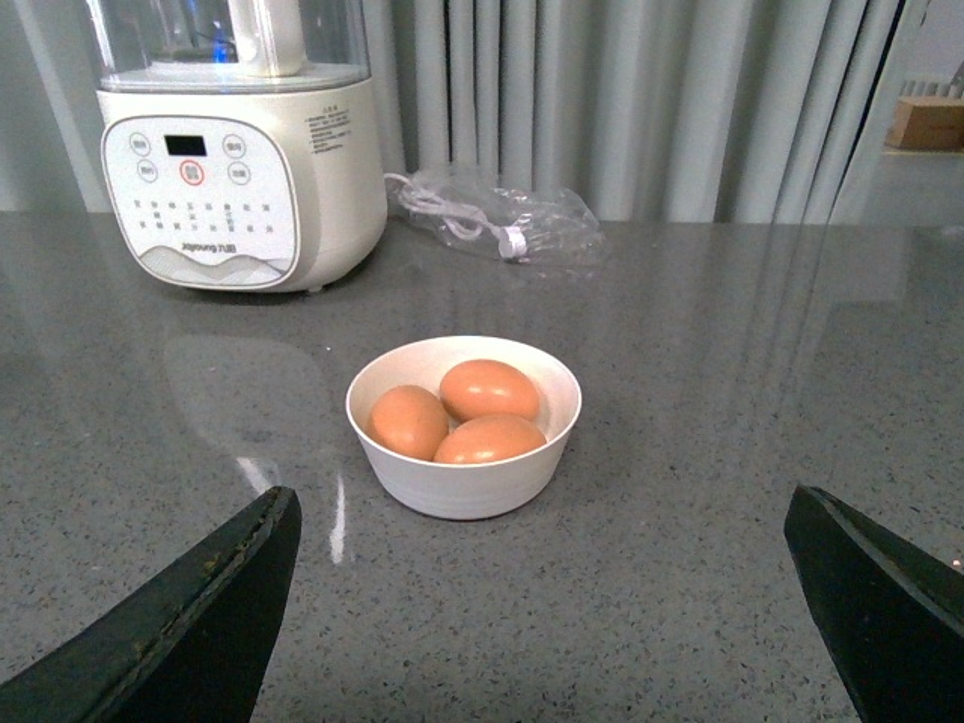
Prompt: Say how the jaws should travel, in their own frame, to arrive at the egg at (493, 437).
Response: 0.4 cm left, then 9.6 cm down, then 14.8 cm forward

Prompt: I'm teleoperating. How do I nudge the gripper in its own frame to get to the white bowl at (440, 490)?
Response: 2.8 cm left, then 11.3 cm down, then 13.1 cm forward

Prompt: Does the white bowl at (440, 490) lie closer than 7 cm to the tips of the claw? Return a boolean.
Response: False

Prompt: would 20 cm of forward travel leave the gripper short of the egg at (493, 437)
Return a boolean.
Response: False

